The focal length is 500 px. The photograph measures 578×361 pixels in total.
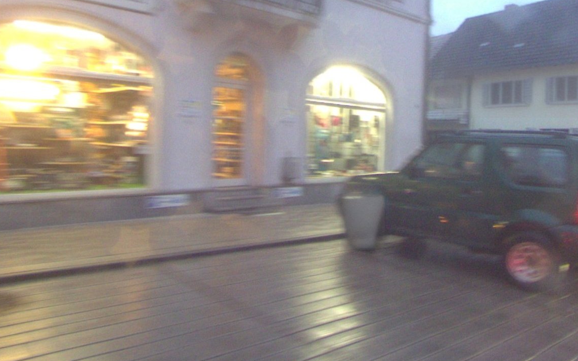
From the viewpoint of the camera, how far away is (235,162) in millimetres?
11417

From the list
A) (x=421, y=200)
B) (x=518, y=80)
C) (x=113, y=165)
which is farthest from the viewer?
(x=518, y=80)

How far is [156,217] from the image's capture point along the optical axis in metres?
8.27

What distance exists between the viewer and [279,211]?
929cm

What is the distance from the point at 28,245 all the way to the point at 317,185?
5902 millimetres

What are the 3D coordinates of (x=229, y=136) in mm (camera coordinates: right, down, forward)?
(-1353, -977, 11380)

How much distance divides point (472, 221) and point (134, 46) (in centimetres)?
575

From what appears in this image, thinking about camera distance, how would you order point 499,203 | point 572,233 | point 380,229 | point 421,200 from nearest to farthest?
point 572,233
point 499,203
point 421,200
point 380,229

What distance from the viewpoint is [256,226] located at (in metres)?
7.80

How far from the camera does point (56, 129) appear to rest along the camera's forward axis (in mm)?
8062

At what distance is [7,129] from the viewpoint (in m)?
7.64

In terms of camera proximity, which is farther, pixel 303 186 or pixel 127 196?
pixel 303 186

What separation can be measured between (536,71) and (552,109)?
2.12 metres

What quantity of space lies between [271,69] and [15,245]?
5625 mm

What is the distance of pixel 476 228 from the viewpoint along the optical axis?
19.3 ft

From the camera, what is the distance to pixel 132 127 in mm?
8759

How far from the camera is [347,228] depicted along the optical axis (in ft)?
24.0

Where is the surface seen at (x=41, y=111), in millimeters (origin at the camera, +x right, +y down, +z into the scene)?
(-3992, -1066, 8073)

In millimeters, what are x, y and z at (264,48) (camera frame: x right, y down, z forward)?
(-487, -2479, 9708)

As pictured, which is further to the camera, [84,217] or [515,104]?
[515,104]

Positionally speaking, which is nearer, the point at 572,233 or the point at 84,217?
the point at 572,233

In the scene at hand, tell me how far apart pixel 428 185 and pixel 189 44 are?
4.81 metres

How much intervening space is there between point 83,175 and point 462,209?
20.3 feet
